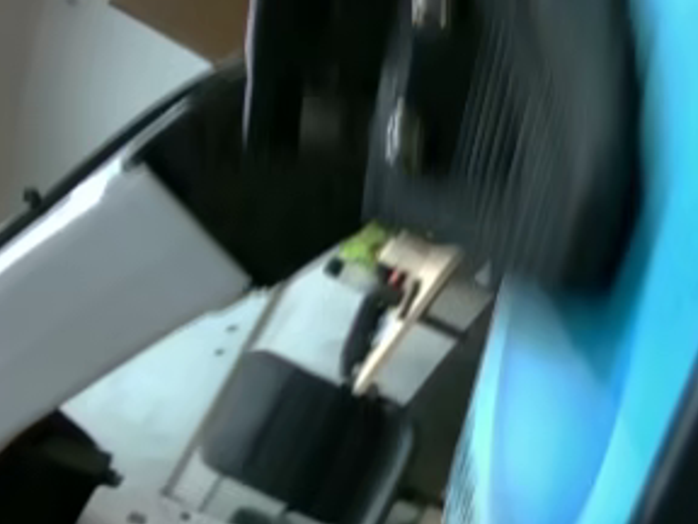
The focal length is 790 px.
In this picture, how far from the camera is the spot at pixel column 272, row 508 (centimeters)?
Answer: 318
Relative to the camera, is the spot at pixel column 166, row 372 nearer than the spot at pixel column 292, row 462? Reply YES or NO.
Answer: NO.
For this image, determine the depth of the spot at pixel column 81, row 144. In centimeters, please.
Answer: 297
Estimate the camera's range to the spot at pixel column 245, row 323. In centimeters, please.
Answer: 337
